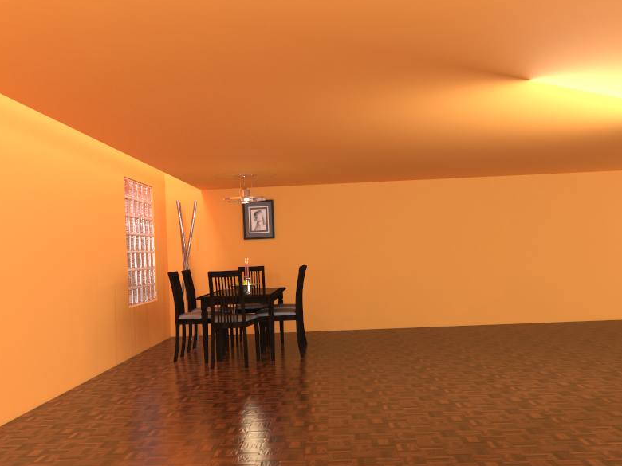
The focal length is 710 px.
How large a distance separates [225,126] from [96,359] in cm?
244

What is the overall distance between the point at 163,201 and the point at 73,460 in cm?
520

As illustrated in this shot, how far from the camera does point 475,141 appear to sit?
5434mm

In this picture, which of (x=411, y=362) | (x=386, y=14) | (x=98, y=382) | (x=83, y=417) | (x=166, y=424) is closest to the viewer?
(x=386, y=14)

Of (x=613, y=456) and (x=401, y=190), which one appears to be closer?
(x=613, y=456)

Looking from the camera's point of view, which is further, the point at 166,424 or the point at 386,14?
the point at 166,424

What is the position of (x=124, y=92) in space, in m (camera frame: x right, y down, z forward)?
(-0.89, -0.67, 3.38)

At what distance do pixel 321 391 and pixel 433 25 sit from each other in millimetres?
2743

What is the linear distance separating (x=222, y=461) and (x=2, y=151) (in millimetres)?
2342

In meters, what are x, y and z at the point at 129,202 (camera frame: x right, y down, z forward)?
(-1.77, -0.29, 6.87)

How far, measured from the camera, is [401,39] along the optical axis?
2.73m

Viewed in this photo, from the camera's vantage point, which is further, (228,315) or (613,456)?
(228,315)

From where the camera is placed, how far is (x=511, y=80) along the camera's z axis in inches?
137

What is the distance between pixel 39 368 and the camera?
4552 mm

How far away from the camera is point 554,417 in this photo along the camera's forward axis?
3.68m

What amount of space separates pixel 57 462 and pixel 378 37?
2340mm

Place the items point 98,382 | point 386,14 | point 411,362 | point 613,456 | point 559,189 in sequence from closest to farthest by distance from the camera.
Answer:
1. point 386,14
2. point 613,456
3. point 98,382
4. point 411,362
5. point 559,189

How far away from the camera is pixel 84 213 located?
5538 mm

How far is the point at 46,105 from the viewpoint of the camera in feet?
11.7

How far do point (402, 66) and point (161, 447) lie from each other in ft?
6.94

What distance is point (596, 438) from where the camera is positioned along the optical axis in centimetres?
326

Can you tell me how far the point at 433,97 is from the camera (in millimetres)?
3797

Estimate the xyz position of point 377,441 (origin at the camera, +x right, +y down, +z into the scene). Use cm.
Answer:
(32, 100, 335)
